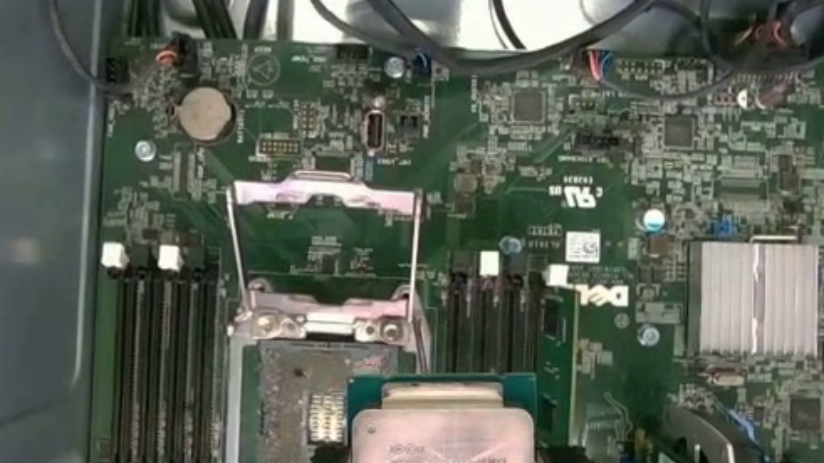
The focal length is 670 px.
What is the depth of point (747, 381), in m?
0.25
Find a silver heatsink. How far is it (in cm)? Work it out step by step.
Pixel: (752, 287)
Opposite edges: (691, 297), (817, 301)
Size in pixels = sqrt((817 - 691)^2 + (301 - 297)^2) = 126 px
Actual size ≈ 4.6 cm
Distance from the camera = focal length * actual size / size in pixels = 670 * 4.6 / 126 = 24.5 cm
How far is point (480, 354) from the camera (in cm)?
24.9
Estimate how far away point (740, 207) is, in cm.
25.4
